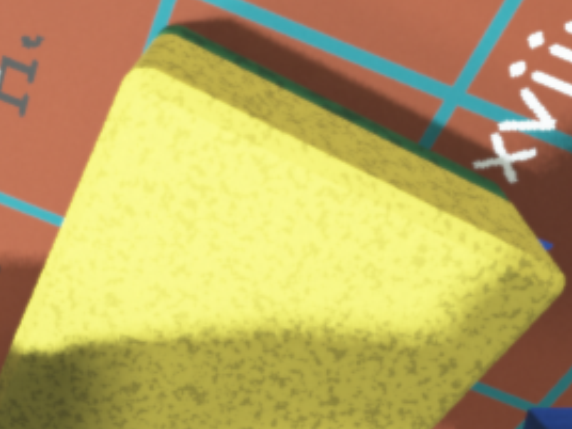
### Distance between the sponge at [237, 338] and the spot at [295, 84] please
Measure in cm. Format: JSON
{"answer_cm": 3.8}

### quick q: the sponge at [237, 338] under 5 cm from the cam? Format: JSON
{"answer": false}

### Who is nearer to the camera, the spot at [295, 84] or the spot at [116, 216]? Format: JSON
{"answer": "spot at [116, 216]"}

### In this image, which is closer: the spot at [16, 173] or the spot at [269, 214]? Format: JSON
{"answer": "spot at [269, 214]"}

